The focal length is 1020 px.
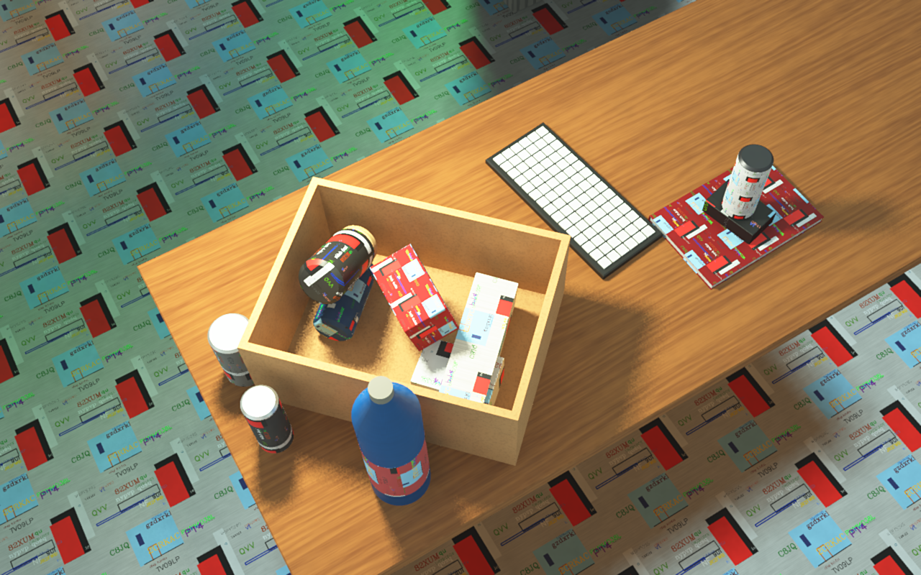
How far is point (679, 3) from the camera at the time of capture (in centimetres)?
294.0

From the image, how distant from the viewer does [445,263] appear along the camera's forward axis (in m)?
1.64

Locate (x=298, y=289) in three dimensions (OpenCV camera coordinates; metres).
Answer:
(-0.249, 0.003, 1.573)

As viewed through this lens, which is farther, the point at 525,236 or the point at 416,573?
the point at 416,573

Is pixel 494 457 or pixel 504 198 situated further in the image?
pixel 504 198

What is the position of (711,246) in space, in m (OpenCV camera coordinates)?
(0.405, -0.066, 1.655)

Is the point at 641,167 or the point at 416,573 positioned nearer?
the point at 641,167

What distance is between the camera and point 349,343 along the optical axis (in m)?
1.60

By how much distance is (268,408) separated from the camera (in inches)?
55.19

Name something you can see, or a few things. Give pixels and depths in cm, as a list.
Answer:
- bottle (392, 440): 126.2 cm
- box (414, 297): 146.3 cm

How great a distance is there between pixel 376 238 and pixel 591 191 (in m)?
0.37

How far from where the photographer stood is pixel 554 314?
1540 millimetres

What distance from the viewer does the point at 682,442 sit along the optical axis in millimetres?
2273

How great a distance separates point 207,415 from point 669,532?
105.9 cm

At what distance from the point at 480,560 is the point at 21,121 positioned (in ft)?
5.66

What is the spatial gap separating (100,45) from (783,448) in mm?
2135

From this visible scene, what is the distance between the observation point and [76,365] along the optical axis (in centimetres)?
240.9

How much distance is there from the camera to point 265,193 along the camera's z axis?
2643mm
